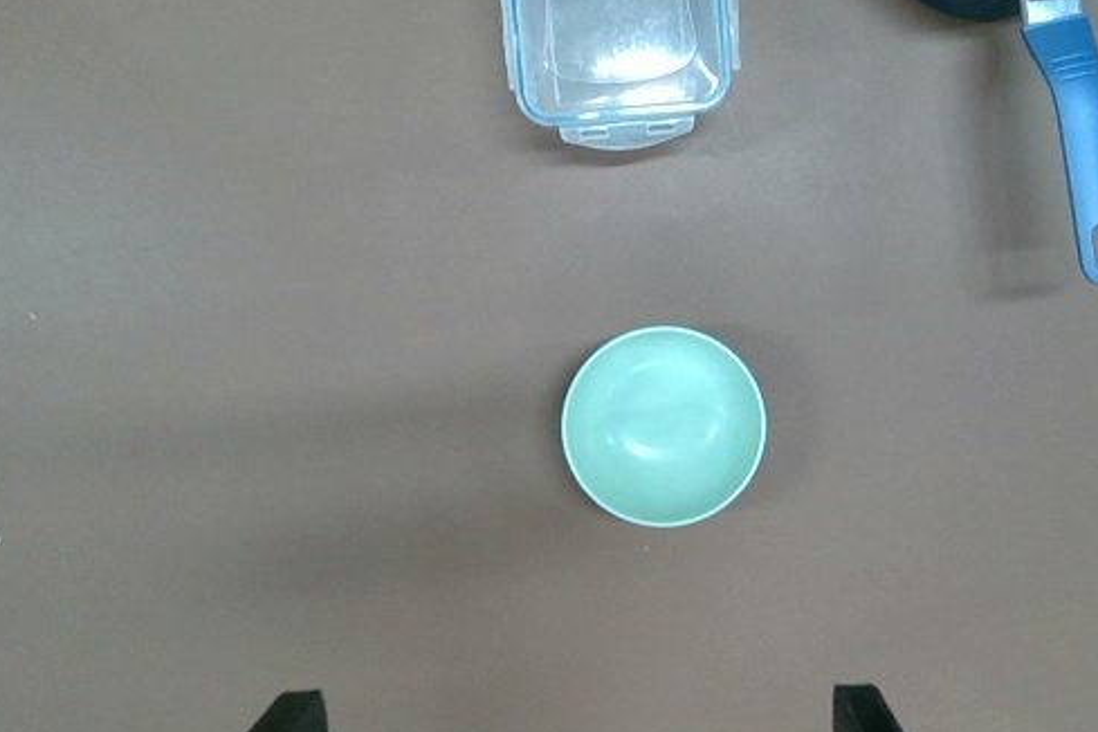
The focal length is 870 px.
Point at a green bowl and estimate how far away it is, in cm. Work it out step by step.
Position in the image: (665, 418)
Edge pixels: (562, 426), (764, 426)
Apparent span = 764 - 562 = 202 px
Physical span ≈ 13.8 cm
Distance = focal length * physical span / apparent span = 870 * 13.8 / 202 = 59.4 cm
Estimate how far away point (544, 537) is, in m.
0.633
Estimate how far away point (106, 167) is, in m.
0.594
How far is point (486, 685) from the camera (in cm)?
64.7
